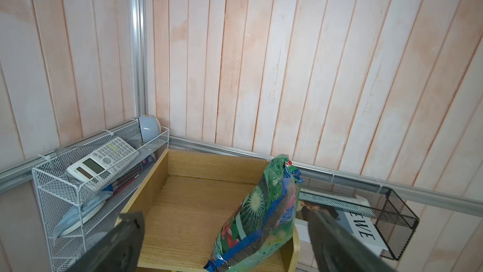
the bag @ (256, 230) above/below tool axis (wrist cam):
Down by 16.2 cm
